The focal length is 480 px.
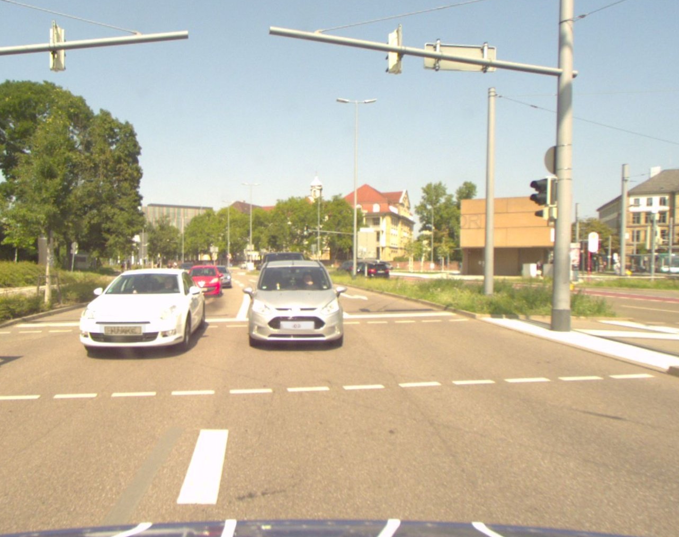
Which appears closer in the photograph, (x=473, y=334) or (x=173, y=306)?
(x=173, y=306)

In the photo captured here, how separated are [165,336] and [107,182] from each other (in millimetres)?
47966

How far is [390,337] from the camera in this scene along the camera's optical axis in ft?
35.0

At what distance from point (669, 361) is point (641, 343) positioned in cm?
196

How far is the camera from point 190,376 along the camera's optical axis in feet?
22.7

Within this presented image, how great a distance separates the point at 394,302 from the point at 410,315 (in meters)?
3.84

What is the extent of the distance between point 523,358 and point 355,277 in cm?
2201

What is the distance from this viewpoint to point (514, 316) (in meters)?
13.7

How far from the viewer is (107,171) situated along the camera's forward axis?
4212cm

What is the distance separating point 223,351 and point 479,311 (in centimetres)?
755

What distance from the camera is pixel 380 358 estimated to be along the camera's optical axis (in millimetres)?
8552

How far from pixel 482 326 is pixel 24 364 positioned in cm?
1026

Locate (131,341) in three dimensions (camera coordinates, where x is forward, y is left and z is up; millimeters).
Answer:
(7030, 3267, -1142)

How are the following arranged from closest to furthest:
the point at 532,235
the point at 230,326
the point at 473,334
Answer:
the point at 473,334 → the point at 230,326 → the point at 532,235

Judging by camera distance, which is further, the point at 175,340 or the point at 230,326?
the point at 230,326

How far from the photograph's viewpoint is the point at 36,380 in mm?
6265

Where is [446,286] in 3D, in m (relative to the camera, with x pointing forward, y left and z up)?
(20.34, -3.92, -0.73)

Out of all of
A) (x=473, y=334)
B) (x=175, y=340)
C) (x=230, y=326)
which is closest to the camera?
(x=175, y=340)

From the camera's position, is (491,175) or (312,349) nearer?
(312,349)

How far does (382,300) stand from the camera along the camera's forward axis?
2008cm

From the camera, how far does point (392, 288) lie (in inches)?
873

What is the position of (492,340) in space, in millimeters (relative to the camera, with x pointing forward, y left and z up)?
(10635, -2909, -1462)

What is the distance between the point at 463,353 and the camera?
914 centimetres
